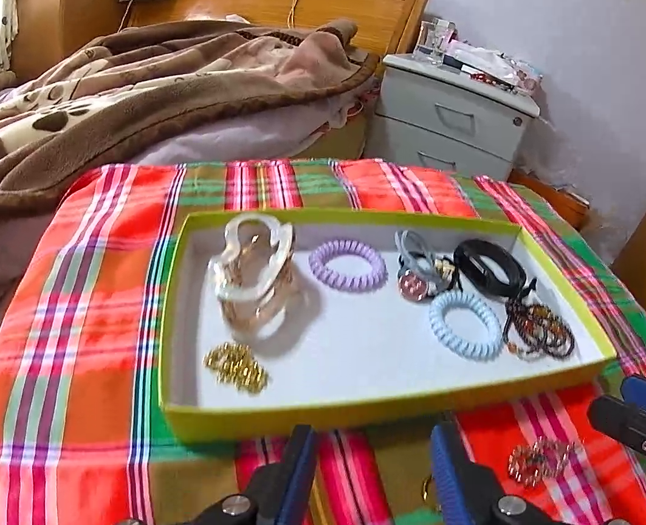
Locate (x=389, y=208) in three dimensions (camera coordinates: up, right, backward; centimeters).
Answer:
(4.9, 5.9, -33.2)

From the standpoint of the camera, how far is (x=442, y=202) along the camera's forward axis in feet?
1.20

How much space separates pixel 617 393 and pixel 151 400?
1.038 feet

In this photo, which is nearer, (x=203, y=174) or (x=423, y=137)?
(x=203, y=174)

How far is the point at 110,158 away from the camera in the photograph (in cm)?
42.9

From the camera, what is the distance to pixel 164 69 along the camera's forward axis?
853 mm

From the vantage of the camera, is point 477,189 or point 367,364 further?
point 477,189

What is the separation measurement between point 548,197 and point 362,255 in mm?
1064

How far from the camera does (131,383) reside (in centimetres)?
17.5

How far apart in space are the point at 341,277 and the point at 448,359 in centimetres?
8.6

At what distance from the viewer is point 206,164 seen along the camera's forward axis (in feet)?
1.21

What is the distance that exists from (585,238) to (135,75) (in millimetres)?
1607

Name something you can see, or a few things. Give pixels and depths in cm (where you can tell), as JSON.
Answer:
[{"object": "white nightstand", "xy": [454, 114], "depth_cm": 84.5}, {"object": "gold chain", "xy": [235, 372]}, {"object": "black band", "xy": [490, 267]}, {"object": "shallow yellow-green box", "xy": [378, 403], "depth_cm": 15.3}, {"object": "purple coil hair tie", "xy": [347, 267]}, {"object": "bright plaid cloth", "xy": [92, 381], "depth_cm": 17.1}]

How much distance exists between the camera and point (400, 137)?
93.7cm

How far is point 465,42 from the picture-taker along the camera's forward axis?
43.49 inches

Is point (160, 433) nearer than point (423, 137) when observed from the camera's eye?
Yes

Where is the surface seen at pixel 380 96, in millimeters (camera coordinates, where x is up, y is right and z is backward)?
(437, 134, -897)

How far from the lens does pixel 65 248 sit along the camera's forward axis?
247mm
